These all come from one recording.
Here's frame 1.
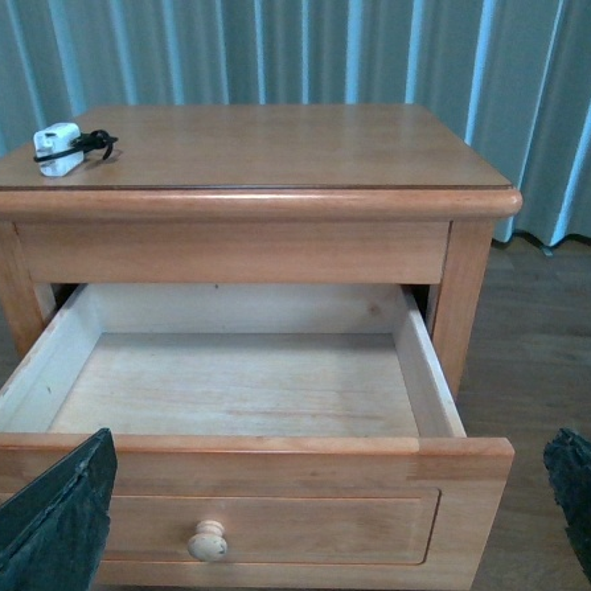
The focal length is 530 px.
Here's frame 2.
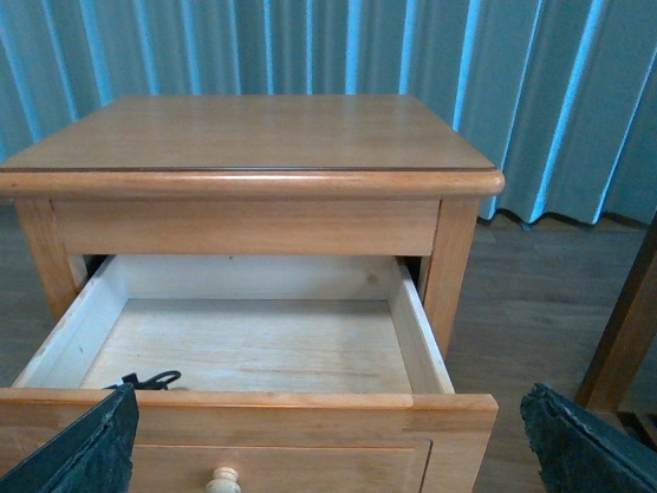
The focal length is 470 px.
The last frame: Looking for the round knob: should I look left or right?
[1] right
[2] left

2

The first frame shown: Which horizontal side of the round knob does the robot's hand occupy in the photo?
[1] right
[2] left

1

